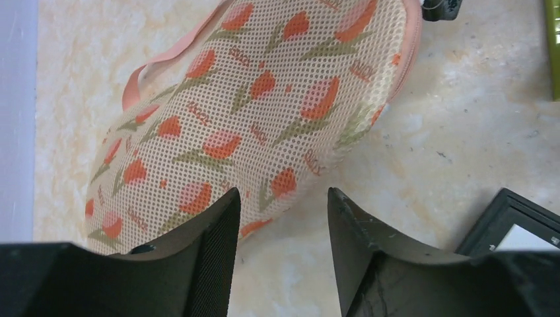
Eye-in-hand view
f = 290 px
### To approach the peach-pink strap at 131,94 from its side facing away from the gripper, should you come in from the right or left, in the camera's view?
left

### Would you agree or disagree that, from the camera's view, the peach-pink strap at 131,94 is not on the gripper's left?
disagree

